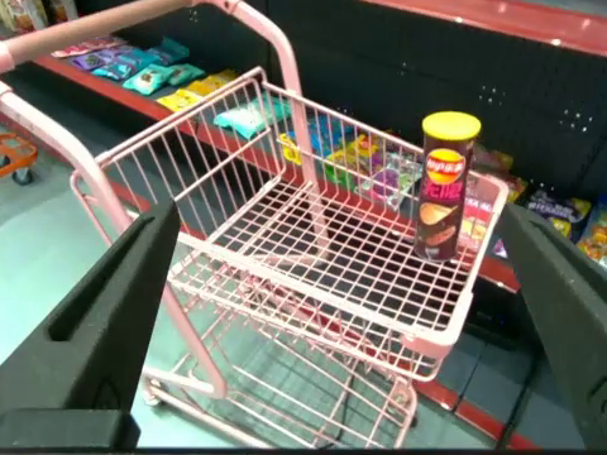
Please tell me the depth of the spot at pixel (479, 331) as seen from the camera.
1.064m

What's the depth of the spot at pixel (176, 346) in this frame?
1.139m

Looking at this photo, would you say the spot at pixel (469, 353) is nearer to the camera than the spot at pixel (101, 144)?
yes

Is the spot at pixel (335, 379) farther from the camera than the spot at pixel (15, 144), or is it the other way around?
the spot at pixel (15, 144)

